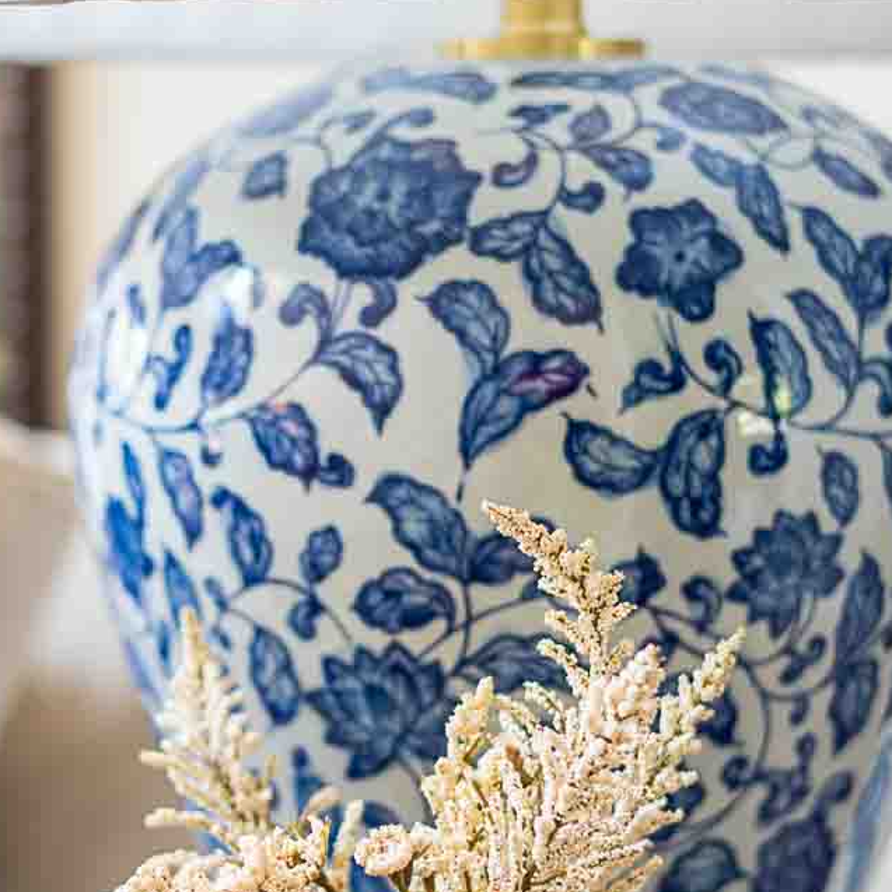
From the viewpoint of this photo, the brass lamp hardware is 117.1 cm away.
